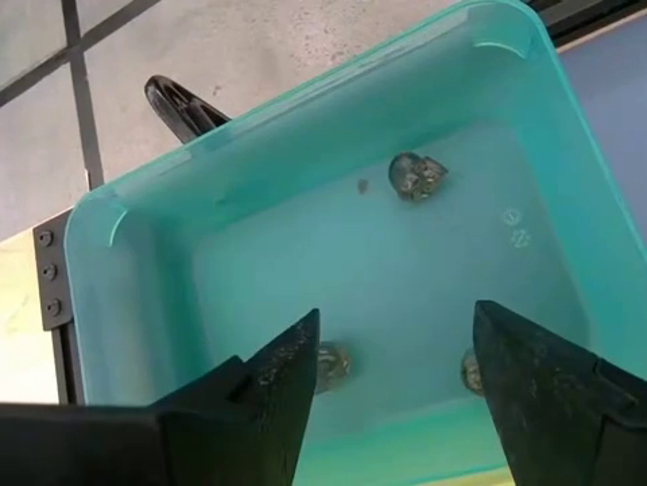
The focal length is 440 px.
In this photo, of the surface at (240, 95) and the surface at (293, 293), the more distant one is the surface at (240, 95).
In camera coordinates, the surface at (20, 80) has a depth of 1.66 m.
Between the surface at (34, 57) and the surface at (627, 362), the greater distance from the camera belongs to the surface at (34, 57).
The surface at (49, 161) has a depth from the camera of 1.53 m.
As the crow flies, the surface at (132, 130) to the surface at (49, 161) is 0.38 m.
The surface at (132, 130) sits 1.39 m from the camera.
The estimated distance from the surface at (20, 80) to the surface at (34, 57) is 0.10 m.
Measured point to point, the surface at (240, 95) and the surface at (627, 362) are 1.24 m apart.
